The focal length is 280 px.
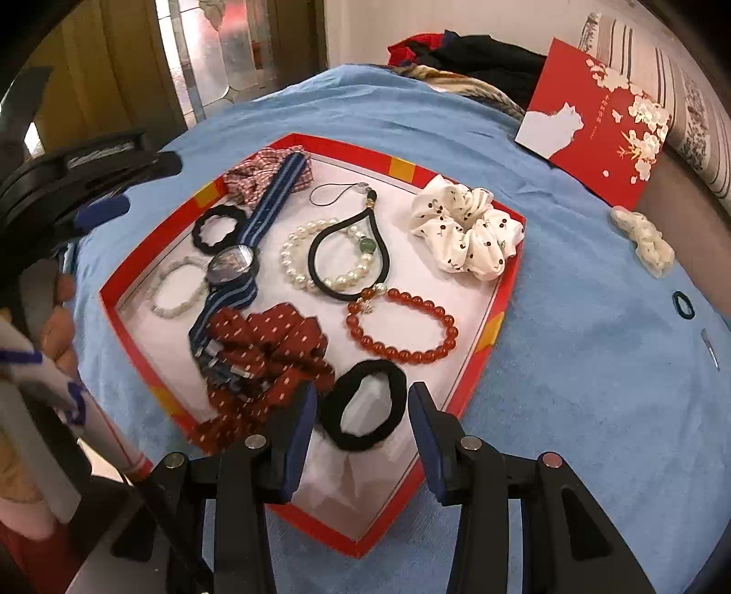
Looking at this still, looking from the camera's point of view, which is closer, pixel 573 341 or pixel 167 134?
pixel 573 341

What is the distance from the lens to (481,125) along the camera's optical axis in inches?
14.25

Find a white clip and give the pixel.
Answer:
(710, 348)

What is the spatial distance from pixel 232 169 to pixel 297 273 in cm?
13.9

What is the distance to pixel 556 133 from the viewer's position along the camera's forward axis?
0.291 m

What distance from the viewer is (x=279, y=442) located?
77mm

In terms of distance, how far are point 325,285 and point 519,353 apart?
138mm

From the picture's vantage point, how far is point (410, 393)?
113mm

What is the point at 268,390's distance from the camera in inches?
4.81

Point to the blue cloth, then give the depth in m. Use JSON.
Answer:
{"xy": [594, 389], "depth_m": 0.152}

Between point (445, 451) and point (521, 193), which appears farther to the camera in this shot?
point (521, 193)

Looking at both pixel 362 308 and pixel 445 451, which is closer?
pixel 445 451

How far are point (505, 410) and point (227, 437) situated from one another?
15.6 cm

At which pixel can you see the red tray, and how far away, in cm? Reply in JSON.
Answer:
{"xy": [498, 320], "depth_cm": 14.7}

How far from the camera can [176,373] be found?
15.4 centimetres

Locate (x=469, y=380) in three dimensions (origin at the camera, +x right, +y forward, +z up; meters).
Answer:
(0.056, 0.135, -0.034)

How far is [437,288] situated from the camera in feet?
0.616

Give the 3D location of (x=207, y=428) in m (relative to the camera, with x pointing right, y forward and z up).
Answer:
(-0.071, 0.109, -0.053)

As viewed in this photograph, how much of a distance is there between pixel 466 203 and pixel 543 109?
33.0cm

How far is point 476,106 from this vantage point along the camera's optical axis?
0.385m
